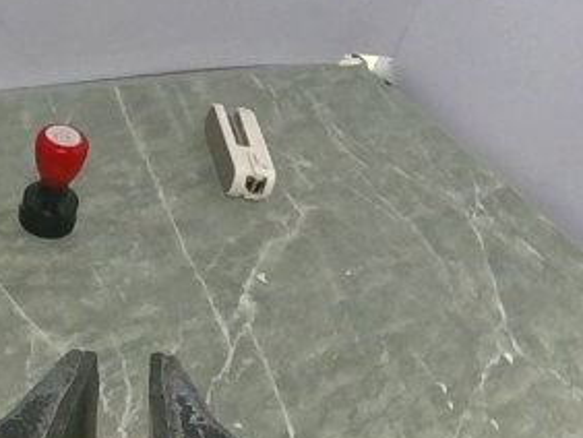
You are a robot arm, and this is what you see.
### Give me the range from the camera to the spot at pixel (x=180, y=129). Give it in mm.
716

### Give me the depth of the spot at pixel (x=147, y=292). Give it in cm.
54.5

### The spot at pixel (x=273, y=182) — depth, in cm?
66.2

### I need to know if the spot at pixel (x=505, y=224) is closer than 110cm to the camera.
Yes

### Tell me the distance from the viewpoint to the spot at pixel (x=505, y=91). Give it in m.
0.898

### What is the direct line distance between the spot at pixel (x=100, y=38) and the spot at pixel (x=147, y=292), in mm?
292

